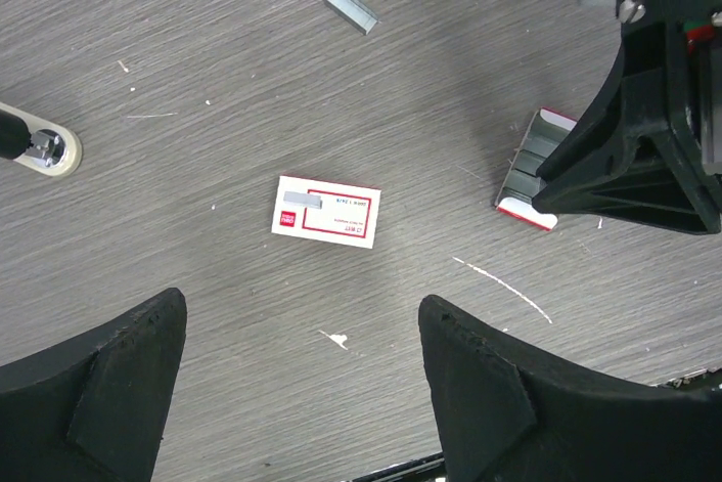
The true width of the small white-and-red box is 3.9 cm.
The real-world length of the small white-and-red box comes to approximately 6.8 cm.
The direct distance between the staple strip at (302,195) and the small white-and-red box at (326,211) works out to 1.9 cm.
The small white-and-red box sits 29.3 cm from the camera.
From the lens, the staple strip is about 29.4 cm away.
